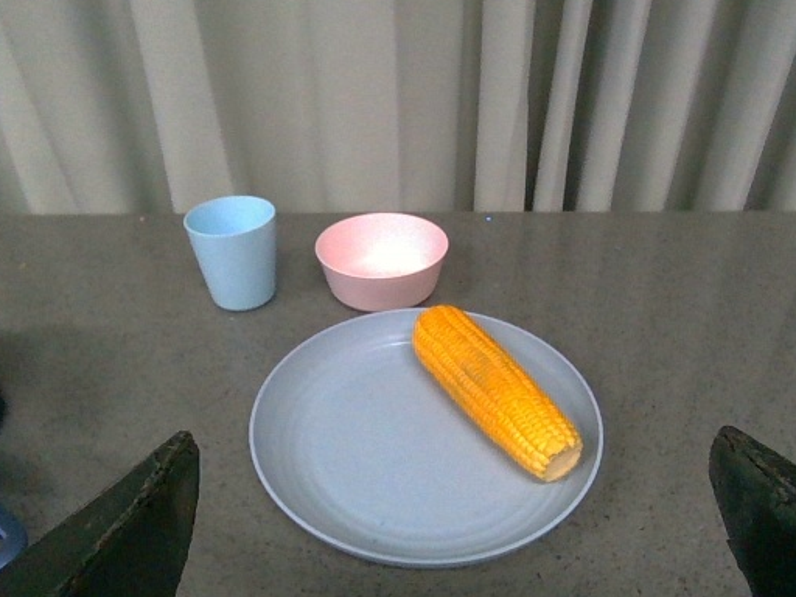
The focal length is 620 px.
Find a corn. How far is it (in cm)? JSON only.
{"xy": [474, 370], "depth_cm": 40.8}
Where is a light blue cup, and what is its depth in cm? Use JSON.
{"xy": [233, 252], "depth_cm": 51.6}
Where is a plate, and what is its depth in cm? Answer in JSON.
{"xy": [367, 456], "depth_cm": 40.5}
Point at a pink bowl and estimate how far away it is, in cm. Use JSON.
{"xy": [381, 257], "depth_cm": 61.8}
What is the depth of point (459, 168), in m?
0.723
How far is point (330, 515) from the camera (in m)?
0.365
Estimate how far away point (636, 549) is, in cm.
35.0
